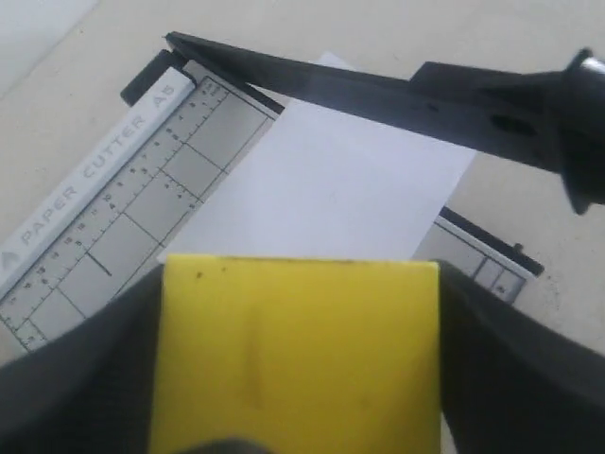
The yellow cube at <298, 370> sits 9.8 cm from the camera.
The yellow cube at <298, 370> and the spot at pixel <199, 182> are 17.2 cm apart.
A straight line from the spot at pixel <180, 364> to the paper at <331, 189> would be 14.8 cm long.
Looking through the camera, the spot at pixel <262, 309> is about 10.4 cm away.
Seen from the camera, the paper at <331, 189> lies at a depth of 24.0 cm.
The 3D distance between the spot at pixel <354, 129> and the spot at pixel <237, 298> comes to 17.0 cm.
Between the spot at pixel <297, 408> and the spot at pixel <514, 229>, the one closer to the camera is the spot at pixel <297, 408>.
